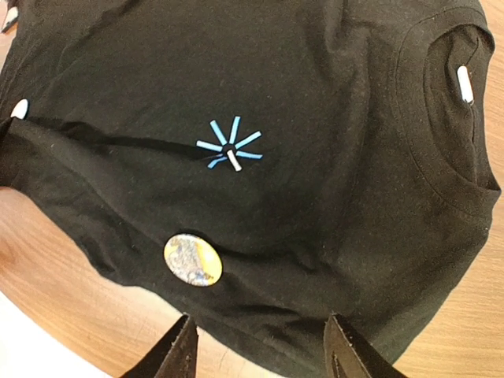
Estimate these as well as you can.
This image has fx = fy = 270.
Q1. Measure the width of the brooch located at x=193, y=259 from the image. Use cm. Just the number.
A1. 4.3

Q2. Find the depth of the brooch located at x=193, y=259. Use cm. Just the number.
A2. 17.6

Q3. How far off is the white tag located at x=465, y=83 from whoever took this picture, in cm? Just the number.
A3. 15.3

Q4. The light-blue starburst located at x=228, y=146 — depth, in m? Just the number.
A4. 0.196

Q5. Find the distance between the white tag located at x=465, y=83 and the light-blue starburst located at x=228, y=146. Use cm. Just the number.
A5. 19.5

